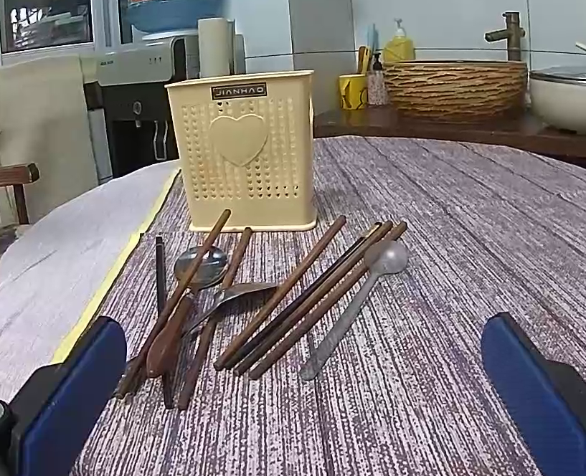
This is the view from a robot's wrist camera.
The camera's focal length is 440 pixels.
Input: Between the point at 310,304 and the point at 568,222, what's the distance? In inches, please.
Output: I'd say 11.5 inches.
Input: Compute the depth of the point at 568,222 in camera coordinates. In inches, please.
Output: That's 15.6 inches.
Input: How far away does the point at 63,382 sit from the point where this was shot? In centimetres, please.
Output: 8.0 centimetres, roughly.
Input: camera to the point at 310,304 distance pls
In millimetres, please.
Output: 311 millimetres from the camera.
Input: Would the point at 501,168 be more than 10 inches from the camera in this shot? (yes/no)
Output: Yes.
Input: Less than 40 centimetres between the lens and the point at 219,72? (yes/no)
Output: No.
